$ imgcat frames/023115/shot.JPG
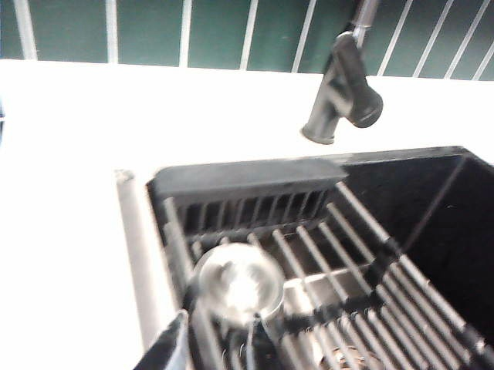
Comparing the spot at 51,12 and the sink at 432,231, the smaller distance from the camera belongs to the spot at 51,12.
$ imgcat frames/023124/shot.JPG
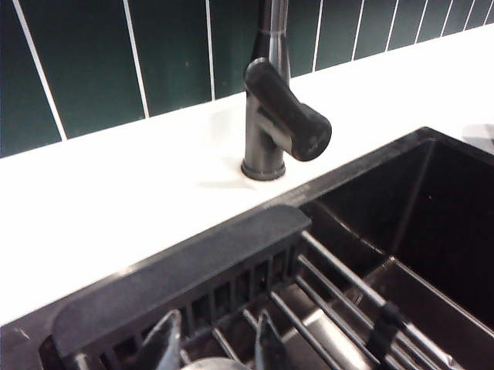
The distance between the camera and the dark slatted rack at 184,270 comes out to 26.5cm.
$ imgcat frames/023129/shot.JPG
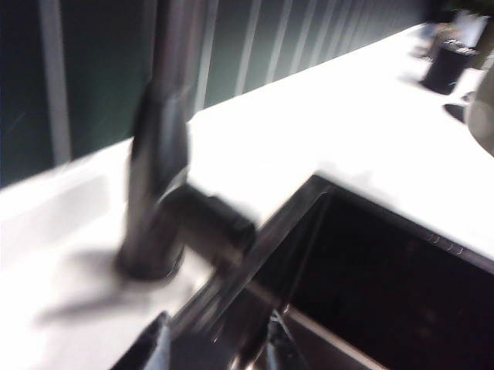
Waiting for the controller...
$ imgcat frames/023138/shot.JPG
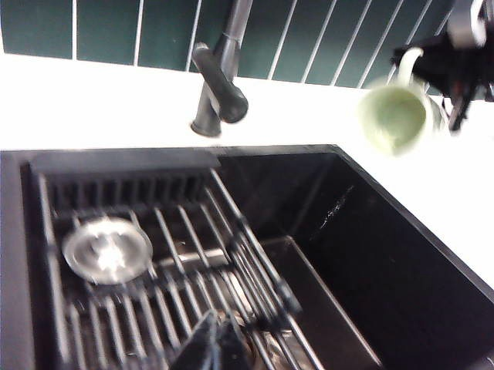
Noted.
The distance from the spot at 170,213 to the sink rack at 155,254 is 7.0cm.
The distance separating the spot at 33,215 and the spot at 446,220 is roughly 53.9cm.
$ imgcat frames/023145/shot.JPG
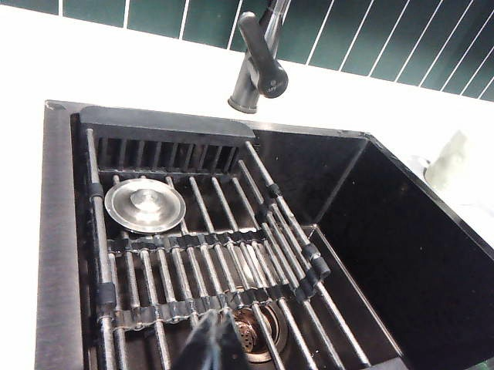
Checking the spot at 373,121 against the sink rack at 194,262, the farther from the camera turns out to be the spot at 373,121.
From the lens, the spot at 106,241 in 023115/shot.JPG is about 26.1cm away.
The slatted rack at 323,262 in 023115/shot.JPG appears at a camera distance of 37.8cm.
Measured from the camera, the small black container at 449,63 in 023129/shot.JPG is 78.7cm away.
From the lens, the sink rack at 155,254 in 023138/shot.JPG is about 41.4cm away.
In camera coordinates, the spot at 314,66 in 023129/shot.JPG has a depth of 61.2cm.
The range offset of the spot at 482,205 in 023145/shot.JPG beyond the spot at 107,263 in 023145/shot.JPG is 28.6cm.
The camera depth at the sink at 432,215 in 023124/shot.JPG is 46.9cm.
